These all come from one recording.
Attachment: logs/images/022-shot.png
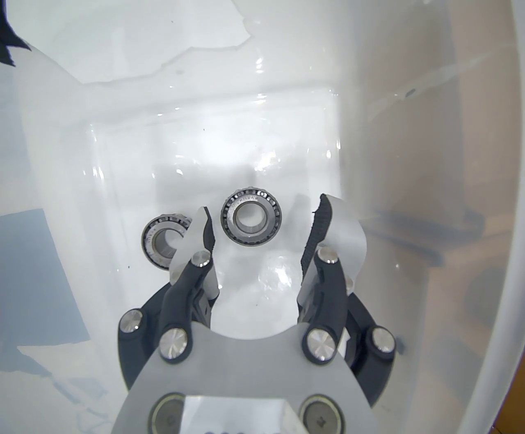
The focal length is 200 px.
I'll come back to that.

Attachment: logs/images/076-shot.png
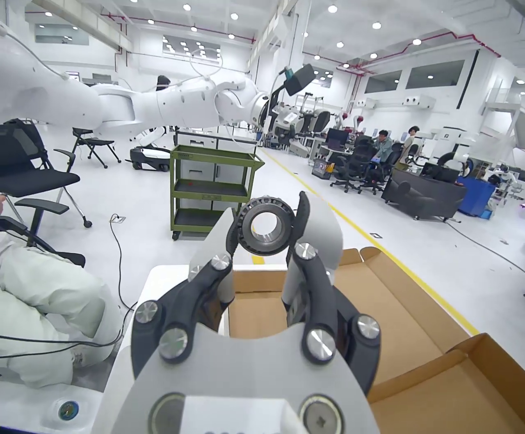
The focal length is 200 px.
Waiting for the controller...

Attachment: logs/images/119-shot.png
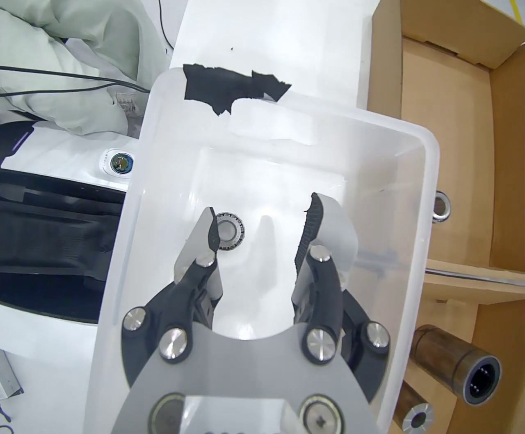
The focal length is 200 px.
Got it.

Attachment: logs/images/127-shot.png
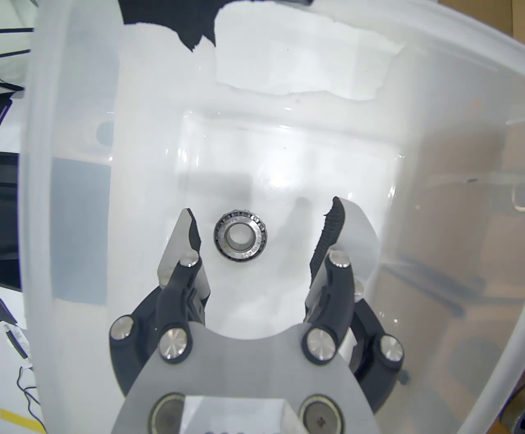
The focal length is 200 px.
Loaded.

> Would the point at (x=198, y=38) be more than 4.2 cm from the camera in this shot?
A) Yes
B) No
A
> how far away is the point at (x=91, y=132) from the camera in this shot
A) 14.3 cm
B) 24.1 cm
A
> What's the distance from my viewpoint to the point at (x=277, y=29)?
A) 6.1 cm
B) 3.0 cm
A
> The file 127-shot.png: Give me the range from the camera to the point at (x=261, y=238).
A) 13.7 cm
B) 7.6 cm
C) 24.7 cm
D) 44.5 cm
A
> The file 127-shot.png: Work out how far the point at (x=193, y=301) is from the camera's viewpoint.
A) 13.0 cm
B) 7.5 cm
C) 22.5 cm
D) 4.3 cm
B
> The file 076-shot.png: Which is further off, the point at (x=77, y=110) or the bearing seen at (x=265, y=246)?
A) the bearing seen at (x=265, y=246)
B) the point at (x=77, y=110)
B
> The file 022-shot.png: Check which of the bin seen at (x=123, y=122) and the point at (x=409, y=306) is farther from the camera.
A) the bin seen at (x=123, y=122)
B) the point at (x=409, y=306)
A
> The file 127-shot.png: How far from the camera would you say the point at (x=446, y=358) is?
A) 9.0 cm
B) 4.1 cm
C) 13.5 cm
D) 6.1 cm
A
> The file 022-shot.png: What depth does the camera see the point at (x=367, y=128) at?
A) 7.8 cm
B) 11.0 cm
B
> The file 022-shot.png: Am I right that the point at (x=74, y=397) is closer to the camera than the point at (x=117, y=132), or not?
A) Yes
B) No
B
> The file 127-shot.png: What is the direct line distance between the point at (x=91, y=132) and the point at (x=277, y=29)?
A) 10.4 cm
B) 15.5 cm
B
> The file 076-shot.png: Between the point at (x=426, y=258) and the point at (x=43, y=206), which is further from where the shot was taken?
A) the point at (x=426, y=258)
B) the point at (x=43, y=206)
A
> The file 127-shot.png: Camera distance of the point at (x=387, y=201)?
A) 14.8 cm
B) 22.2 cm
A
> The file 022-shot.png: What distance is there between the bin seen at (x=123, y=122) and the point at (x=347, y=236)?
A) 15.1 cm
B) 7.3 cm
A
